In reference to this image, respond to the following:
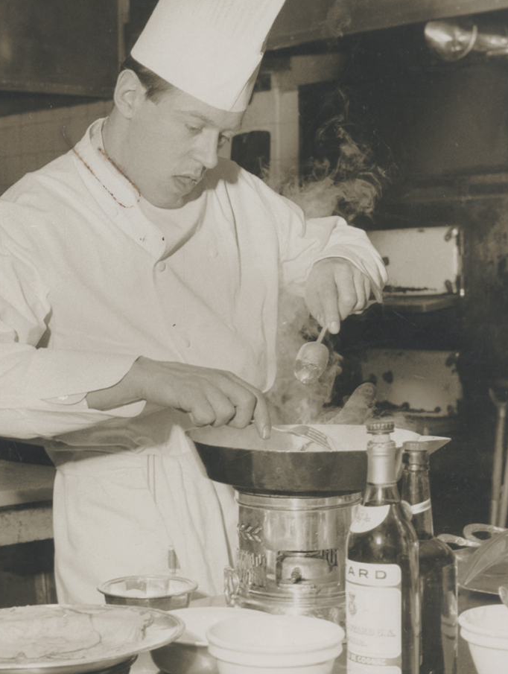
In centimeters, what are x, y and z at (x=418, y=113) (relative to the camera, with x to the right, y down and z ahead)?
(57, -78, 338)

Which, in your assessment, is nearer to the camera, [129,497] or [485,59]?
[129,497]

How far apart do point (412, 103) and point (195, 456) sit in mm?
1860

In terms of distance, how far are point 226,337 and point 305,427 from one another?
60cm

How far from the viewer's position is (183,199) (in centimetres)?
217

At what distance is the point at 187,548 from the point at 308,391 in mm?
1213

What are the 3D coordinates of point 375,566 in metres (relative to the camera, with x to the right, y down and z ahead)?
(0.12, 0.23, 1.00)

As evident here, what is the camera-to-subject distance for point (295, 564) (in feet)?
4.44

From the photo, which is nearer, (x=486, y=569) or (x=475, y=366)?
(x=486, y=569)

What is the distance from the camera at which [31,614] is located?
3.86 feet

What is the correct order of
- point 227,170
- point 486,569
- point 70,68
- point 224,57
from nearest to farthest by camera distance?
1. point 486,569
2. point 224,57
3. point 227,170
4. point 70,68

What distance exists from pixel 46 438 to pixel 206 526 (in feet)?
1.25

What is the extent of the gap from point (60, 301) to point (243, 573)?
0.81 metres

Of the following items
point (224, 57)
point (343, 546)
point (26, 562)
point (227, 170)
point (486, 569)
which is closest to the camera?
point (343, 546)

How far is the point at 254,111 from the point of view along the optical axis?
12.5 ft

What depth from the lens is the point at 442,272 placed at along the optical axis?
3.38 meters

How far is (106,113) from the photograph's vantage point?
4.23m

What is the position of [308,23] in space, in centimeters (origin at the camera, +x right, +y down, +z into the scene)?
(20, -118, 365)

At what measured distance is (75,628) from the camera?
1.11 metres

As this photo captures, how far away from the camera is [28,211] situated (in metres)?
1.95

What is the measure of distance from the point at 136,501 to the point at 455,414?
1683mm

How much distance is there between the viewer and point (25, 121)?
431 cm
